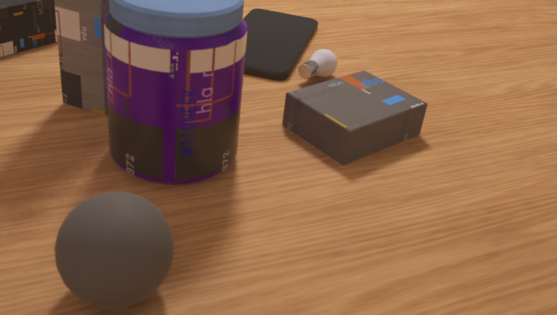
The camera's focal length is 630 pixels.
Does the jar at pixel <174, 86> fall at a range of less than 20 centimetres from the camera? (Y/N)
N
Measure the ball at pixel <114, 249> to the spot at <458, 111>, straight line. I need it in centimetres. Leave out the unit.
35.9
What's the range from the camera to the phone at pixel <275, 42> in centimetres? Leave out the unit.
61.4
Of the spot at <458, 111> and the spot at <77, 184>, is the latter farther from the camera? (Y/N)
N
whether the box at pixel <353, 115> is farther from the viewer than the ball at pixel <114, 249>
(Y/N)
Y
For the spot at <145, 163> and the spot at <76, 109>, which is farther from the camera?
spot at <76, 109>
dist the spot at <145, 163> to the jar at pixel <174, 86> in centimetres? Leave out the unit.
5.8
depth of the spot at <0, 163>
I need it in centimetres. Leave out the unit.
41.1
